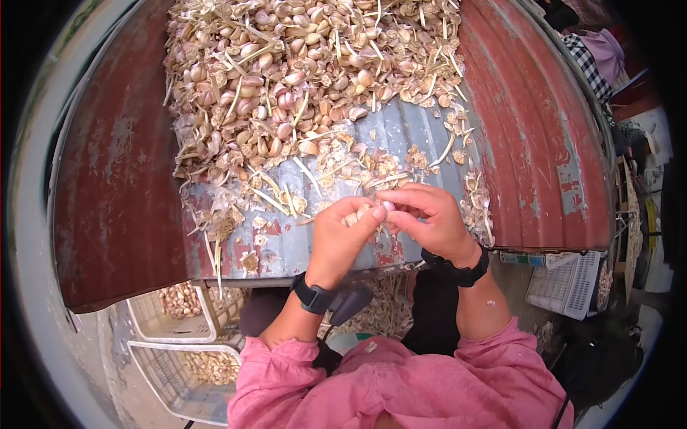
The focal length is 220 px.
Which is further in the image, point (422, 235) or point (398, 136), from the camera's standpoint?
point (398, 136)

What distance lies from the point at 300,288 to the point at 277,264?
3.80 inches

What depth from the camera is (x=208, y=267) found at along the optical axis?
32.4 centimetres

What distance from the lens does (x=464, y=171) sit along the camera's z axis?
0.376 metres

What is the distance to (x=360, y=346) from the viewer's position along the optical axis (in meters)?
0.418

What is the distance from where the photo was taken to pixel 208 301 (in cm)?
45.9

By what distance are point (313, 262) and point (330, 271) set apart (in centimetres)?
2.5

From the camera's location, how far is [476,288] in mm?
241

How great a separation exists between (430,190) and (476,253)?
0.100m

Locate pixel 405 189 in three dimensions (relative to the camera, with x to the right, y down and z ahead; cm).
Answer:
(6.8, -2.7, 23.5)

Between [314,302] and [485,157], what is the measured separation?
395mm

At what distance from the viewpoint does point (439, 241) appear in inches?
8.75

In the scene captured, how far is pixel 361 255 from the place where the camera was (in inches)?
13.34

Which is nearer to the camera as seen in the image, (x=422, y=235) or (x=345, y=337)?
(x=422, y=235)

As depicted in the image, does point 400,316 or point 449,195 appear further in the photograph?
point 400,316

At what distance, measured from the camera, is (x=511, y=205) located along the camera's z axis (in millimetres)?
305

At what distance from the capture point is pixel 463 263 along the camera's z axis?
234 millimetres

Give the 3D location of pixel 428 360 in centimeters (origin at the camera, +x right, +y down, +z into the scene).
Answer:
(12.4, 21.4, 25.2)

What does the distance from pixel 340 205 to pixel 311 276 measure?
90mm

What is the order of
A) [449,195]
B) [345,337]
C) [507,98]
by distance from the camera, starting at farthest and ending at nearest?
[345,337] > [507,98] > [449,195]

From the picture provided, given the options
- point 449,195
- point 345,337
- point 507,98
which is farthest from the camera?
point 345,337

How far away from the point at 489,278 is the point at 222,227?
1.320 feet

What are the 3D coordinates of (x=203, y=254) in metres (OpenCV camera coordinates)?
(-0.245, 0.071, 0.325)
